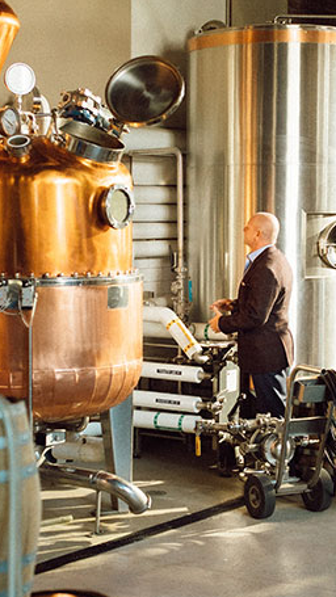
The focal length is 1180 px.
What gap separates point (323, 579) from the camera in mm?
5337

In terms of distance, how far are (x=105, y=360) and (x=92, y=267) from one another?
48cm

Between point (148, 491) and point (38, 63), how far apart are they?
2.99 m

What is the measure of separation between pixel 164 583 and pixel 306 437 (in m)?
1.87

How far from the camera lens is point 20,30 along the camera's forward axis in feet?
26.0

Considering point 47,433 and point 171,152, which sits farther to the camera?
point 171,152

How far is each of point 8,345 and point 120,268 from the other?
0.76 metres

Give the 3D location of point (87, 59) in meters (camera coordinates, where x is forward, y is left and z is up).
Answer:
(8.39, 0.57, 1.68)

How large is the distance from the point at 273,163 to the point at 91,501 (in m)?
2.73

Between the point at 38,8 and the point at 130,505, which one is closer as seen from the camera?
the point at 130,505

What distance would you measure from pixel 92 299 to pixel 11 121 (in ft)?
3.16

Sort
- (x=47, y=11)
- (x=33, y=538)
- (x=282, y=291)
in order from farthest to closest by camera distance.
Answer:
(x=47, y=11) → (x=282, y=291) → (x=33, y=538)

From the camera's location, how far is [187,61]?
364 inches

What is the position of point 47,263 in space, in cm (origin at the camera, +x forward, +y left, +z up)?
(579, 59, 17)

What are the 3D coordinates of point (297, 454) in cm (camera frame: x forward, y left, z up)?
(722, -79, -96)

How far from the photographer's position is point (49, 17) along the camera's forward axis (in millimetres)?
8078

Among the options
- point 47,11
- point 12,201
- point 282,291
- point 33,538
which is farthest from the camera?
point 47,11

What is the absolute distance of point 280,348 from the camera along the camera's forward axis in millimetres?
6811

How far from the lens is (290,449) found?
6.63 m

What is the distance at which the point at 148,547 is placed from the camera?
590 centimetres

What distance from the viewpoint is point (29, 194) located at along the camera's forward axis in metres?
5.73

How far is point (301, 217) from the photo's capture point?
8222 millimetres

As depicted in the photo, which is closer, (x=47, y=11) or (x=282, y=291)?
(x=282, y=291)
